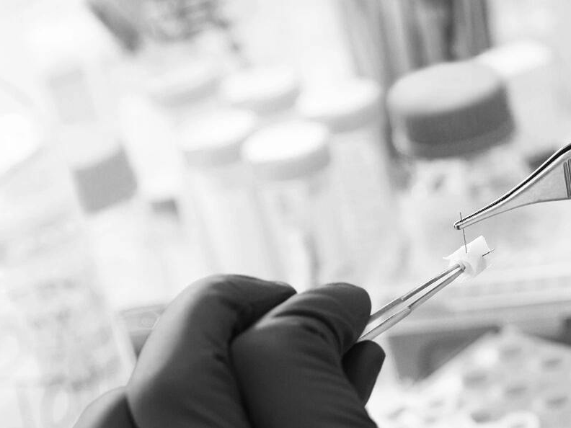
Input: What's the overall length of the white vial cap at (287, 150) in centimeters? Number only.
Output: 3
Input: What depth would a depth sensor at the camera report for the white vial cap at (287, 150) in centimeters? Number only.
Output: 63
